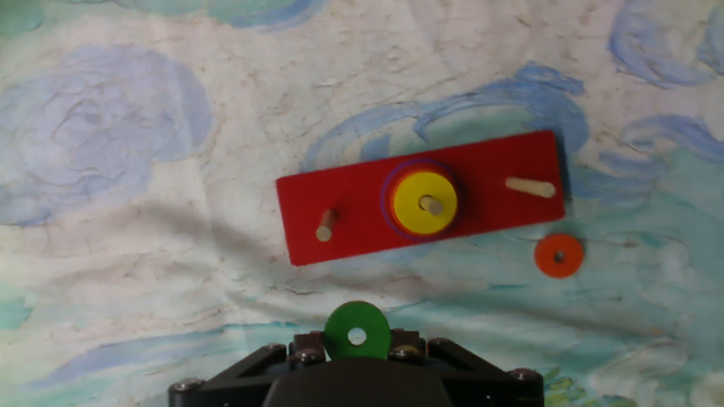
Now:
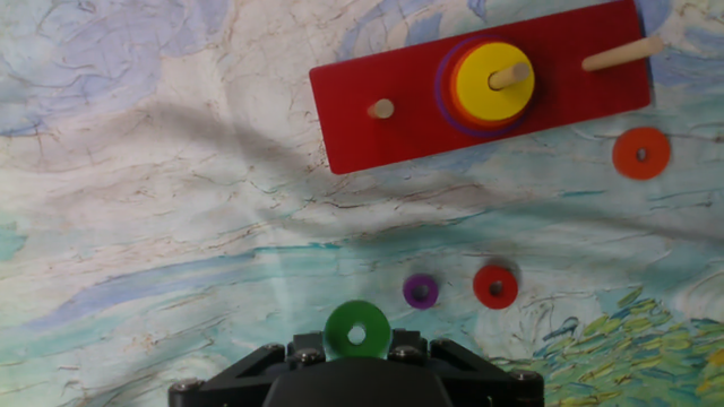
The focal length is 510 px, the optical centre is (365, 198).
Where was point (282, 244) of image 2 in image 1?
[247, 322]
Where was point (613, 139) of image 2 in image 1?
[535, 242]
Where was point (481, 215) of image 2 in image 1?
[418, 304]
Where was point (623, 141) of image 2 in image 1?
[543, 245]
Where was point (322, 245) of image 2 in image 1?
[283, 324]
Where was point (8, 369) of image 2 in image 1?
out of view
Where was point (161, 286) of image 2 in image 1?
[143, 355]
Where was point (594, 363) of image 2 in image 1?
out of view
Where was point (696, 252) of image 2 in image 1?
[606, 342]
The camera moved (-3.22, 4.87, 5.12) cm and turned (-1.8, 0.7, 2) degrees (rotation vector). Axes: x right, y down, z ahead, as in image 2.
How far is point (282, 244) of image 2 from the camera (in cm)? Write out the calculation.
Match in image 1: (247, 322)
Lens distortion: small
Without the rotation = (247, 322) rotated by (1.8, -0.7, -2) degrees = (245, 310)
Shift in y = 310 − 244 = 66 px
Pixels from centre = 310 − 198 = 112 px
Depth = (focal length × move down − pixels from centre × move ahead) / shift = (510 × 4.87 − 112 × 5.12) / 66 = (2483.7 − 573.44) / 66 = 1910.26 / 66 = 28.9 cm
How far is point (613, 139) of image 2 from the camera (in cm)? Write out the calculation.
Match in image 1: (535, 242)
Lens distortion: small
Without the rotation = (535, 242) rotated by (1.8, -0.7, -2) degrees = (529, 220)
Shift in x = 529 − 613 = -84 px
Pixels from centre = 529 − 365 = 164 px
Depth = (focal length × move right − pixels from centre × move ahead) / shift = (510 × (-3.22) − 164 × 5.12) / (-84) = (-1642.2 − 839.68) / (-84) = -2481.88 / (-84) = 29.5 cm
